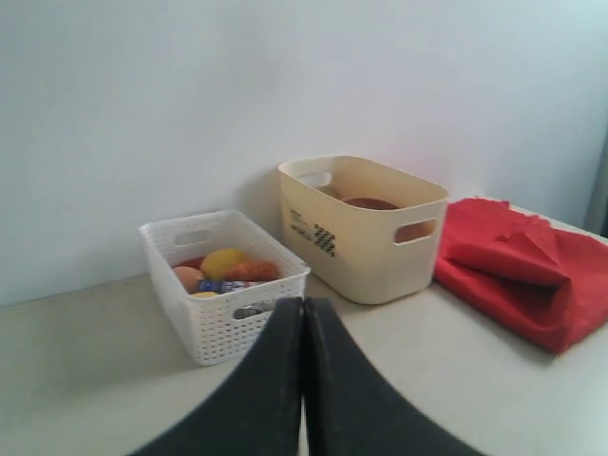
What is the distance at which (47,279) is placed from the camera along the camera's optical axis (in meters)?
0.595

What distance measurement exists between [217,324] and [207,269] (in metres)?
0.138

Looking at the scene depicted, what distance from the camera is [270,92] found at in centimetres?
67.5

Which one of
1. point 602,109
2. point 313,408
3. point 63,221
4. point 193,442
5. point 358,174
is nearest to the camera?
point 193,442

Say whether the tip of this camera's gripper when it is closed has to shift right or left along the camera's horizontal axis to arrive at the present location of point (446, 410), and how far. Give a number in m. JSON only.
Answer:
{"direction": "right", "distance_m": 0.137}

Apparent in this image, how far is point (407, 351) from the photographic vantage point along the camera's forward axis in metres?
0.532

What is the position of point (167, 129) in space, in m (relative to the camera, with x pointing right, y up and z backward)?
(-0.176, 0.101, -0.612)

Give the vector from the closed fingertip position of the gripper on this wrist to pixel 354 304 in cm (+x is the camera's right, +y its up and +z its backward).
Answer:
(6.8, -9.7, -49.8)

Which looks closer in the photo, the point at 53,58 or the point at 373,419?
the point at 373,419

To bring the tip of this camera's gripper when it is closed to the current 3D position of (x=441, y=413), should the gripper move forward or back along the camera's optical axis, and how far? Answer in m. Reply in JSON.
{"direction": "forward", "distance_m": 0.328}

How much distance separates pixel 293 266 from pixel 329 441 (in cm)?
48.8

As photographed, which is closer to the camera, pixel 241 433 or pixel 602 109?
pixel 241 433

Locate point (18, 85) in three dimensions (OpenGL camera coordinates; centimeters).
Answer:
(-30.5, 13.0, -50.8)

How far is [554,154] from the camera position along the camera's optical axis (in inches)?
45.43

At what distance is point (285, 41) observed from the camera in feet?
2.169

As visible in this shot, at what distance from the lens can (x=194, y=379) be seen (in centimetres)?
47.8

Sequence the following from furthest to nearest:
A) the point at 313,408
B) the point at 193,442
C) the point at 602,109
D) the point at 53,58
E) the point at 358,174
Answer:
the point at 602,109 > the point at 358,174 > the point at 53,58 > the point at 313,408 > the point at 193,442

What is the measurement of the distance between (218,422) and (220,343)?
0.445 metres

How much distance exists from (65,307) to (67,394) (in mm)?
161

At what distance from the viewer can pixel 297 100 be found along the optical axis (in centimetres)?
70.4

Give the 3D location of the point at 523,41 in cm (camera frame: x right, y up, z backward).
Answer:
(44.4, 33.2, -94.6)

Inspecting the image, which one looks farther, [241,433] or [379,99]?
[379,99]

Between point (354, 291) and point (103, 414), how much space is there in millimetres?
320

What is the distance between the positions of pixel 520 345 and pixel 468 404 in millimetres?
137

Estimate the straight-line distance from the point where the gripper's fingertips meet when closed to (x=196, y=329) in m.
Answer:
0.381

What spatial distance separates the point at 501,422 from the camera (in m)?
0.441

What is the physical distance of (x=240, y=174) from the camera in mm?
695
